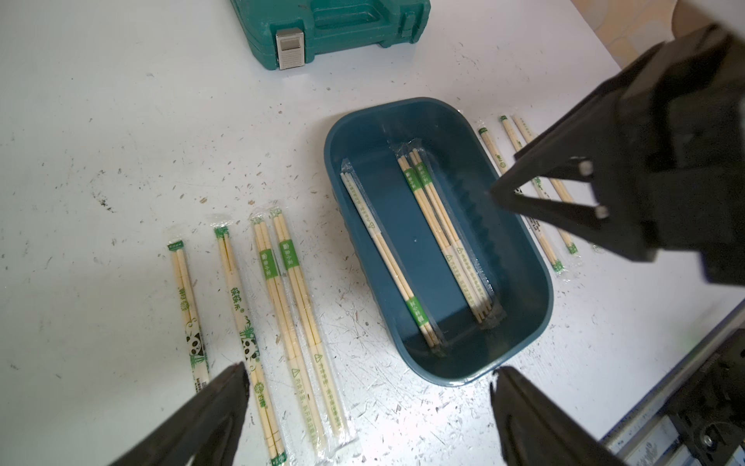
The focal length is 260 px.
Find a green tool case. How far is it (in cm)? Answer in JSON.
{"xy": [293, 30], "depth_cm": 29.3}
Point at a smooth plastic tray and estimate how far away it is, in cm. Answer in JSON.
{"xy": [361, 138], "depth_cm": 28.3}
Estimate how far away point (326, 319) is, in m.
0.254
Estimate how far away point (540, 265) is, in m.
0.245
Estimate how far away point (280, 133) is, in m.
0.302
